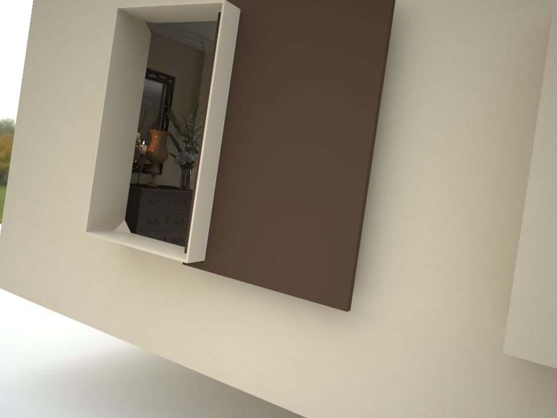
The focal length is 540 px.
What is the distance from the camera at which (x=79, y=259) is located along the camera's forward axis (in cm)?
363

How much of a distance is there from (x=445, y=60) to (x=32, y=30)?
123 inches

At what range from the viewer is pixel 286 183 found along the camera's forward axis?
2.65 metres

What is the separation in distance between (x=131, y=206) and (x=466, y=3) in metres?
3.30

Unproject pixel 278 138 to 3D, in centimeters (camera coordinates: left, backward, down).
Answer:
(0, -268, -35)

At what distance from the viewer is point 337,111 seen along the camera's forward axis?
2.51 metres

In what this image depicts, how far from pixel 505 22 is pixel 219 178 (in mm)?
1556

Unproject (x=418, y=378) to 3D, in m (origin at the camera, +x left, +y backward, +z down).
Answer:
(-0.62, -2.44, 0.74)

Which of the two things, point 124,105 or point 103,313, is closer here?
point 124,105

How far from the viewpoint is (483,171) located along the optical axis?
2.29 meters

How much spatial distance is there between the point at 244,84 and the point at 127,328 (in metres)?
1.68

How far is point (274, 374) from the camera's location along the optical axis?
9.26 ft

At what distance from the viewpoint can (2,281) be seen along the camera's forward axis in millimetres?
4085

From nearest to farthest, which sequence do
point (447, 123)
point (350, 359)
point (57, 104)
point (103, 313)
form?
point (447, 123)
point (350, 359)
point (103, 313)
point (57, 104)

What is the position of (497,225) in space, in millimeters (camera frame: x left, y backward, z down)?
(-914, -2265, 66)

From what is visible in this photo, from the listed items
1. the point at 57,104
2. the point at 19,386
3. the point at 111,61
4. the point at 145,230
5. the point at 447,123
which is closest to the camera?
the point at 447,123

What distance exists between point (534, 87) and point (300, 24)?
111cm

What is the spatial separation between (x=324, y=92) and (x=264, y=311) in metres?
1.17

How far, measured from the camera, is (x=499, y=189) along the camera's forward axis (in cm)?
226

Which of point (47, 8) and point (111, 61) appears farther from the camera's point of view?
point (47, 8)

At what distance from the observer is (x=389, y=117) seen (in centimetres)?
251

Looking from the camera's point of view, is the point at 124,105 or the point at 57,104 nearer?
the point at 124,105

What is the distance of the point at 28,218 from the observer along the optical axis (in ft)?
12.9
